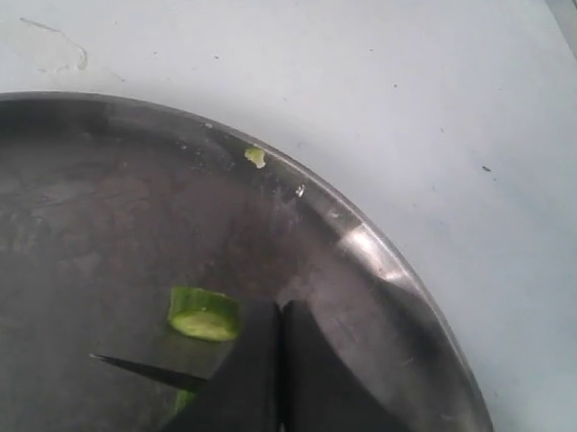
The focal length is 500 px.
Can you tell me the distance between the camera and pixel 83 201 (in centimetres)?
17.8

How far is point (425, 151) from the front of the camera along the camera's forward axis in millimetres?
249

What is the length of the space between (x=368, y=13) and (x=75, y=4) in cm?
15.4

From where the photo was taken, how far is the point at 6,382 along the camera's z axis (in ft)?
0.488

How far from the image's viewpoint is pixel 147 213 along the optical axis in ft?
0.601

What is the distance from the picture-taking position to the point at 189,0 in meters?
0.248

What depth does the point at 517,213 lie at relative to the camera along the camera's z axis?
0.819 feet

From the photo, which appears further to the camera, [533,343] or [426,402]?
[533,343]

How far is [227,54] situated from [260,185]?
3.06 inches

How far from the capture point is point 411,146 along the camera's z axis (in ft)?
0.813

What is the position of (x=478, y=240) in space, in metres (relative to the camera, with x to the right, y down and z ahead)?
(0.086, 0.011, 0.234)

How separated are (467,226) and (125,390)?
0.529 feet

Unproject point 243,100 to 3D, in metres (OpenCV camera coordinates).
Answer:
(-0.020, -0.053, 0.229)

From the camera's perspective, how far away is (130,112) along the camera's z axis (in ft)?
0.613

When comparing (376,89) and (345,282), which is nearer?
(345,282)

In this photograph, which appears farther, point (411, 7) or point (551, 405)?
point (411, 7)

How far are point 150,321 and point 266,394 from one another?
9.9cm
